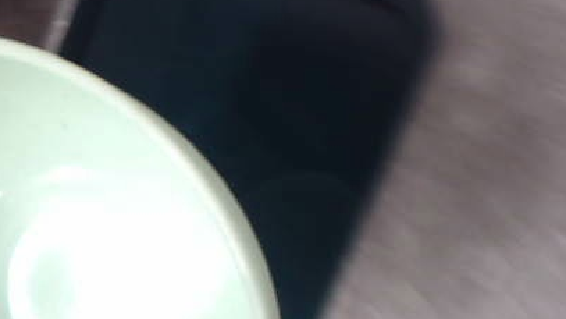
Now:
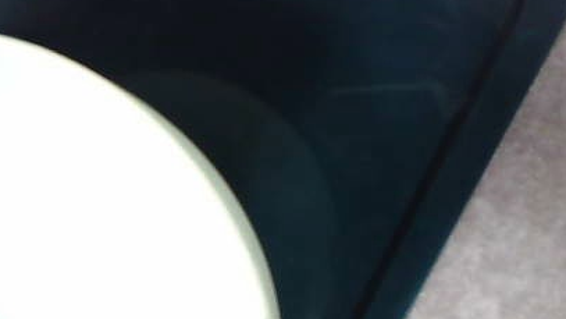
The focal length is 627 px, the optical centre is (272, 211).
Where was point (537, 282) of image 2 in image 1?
[436, 215]
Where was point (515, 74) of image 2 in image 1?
[410, 83]
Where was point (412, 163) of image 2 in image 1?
[353, 141]
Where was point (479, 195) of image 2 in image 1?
[396, 161]
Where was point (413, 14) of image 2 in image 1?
[350, 52]
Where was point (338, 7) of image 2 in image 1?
[306, 51]
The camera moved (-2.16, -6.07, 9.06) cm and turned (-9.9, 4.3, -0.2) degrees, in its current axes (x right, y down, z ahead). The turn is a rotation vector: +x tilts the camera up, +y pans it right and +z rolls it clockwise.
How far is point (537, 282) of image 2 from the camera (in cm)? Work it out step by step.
Same point in image 1: (436, 215)
Lens distortion: small
Corrected for the turn = (436, 215) rotated by (9.9, -4.3, 0.2) degrees = (389, 107)
Shift in y = 107 - 282 = -175 px
Pixels from centre = 107 - 211 = -104 px
Depth = (focal length × move down - pixels from centre × move ahead) / shift = (627 × (-6.07) - (-104) × 9.06) / (-175) = (-3805.89 - (-942.24)) / (-175) = -2863.65 / (-175) = 16.4 cm
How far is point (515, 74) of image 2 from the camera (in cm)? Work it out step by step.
Same point in image 1: (410, 83)
Lens distortion: small
Corrected for the turn = (410, 83) rotated by (9.9, -4.3, 0.2) degrees = (368, -32)
Shift in x = 368 - 515 = -147 px
Pixels from centre = 368 - 272 = 96 px
Depth = (focal length × move right - pixels from centre × move ahead) / shift = (627 × (-2.16) - 96 × 9.06) / (-147) = (-1354.32 - 869.76) / (-147) = -2224.08 / (-147) = 15.1 cm
